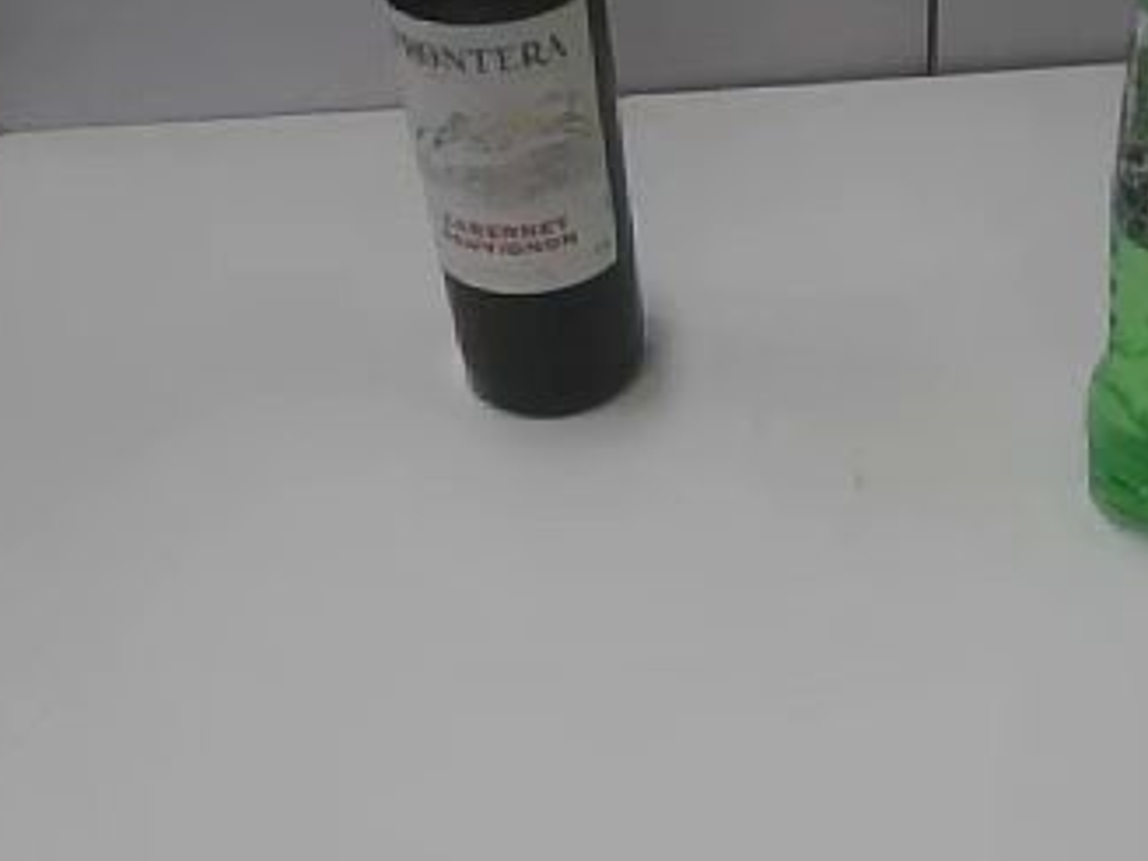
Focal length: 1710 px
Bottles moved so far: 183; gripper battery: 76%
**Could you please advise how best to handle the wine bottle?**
Grip it firmly and keep it upright

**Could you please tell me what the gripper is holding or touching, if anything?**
Nothing that can be seen

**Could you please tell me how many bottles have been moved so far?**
So far, 183 bottles have been moved.

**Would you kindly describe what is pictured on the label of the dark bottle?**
The label shows a faint grey landscape drawing between two pieces of printed text.

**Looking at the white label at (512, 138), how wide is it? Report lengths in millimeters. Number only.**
55

